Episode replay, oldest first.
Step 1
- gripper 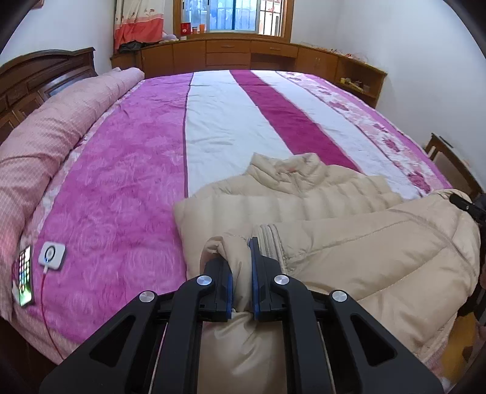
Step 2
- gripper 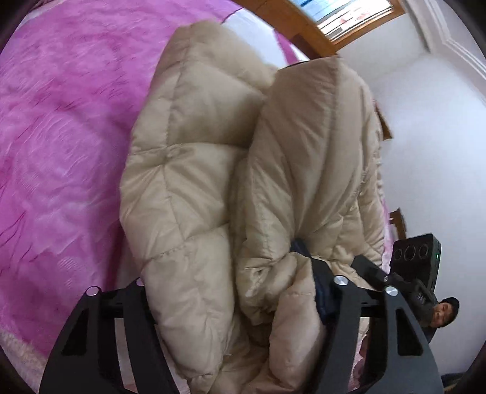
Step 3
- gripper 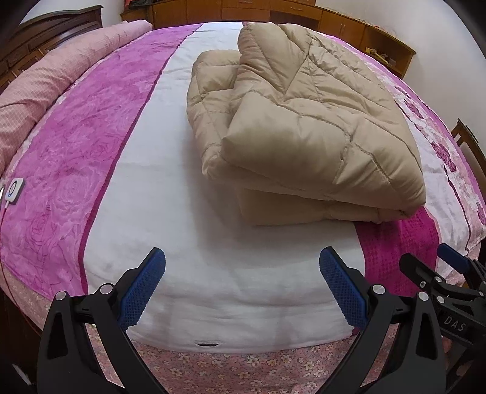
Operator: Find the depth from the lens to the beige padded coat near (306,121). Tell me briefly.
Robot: The beige padded coat near (306,121) sits about 9.9 cm away.
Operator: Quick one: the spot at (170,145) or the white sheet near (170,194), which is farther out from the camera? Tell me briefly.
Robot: The spot at (170,145) is further away.
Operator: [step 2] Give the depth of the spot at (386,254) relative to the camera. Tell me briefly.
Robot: Roughly 56.5 cm.
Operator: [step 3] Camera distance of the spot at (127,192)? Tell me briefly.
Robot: Estimated at 18.9 cm.
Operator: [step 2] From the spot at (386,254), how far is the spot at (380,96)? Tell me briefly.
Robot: It comes to 248.5 cm.
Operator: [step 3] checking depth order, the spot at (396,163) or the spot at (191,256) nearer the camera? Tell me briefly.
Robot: The spot at (396,163) sits closer.
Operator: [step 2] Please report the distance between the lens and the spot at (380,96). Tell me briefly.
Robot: 179.6 cm.
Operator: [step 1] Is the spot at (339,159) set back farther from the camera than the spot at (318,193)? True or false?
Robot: True.
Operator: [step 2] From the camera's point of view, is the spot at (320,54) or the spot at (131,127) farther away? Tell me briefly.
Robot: The spot at (320,54) is more distant.
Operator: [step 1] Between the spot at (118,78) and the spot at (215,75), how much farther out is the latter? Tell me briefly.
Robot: By about 34.3 cm.
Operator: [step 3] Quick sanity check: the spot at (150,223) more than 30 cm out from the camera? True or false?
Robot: False.
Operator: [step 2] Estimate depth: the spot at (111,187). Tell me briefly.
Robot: About 10.6 cm.
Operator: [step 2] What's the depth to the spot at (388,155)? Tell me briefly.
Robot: I'd say 166.0 cm.
